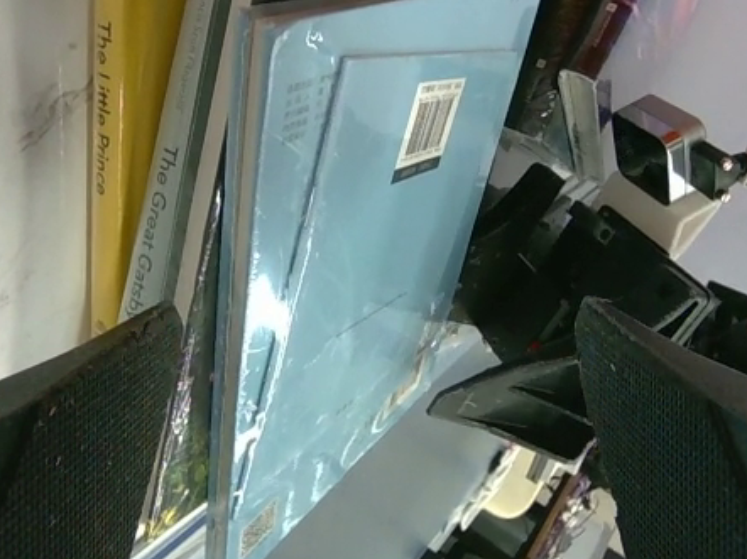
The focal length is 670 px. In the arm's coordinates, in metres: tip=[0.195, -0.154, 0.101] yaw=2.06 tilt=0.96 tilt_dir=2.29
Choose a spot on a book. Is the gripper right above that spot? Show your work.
Book: pixel (372, 98)
Where the gripper would land: (263, 241)
Error right in the picture ≈ 0.043 m
Error up in the picture ≈ 0.021 m
Picture right, in the arm's axes = (cos(yaw), sin(yaw)) = (cos(2.06), sin(2.06)) = (-0.470, 0.883)
Picture up, in the arm's axes = (-sin(yaw), cos(yaw)) = (-0.883, -0.470)
Move = error right * picture right + error up * picture up = 0.043 * (-0.470, 0.883) + 0.021 * (-0.883, -0.470) = (-0.039, 0.028) m
New position = tip + move = (0.195, -0.154) + (-0.039, 0.028) = (0.156, -0.126) m
Distance to move = sqrt((-0.039)^2 + 0.028^2) = 0.048 m
Lined up (within 0.02 m)? 0.048 >= 0.02, so no
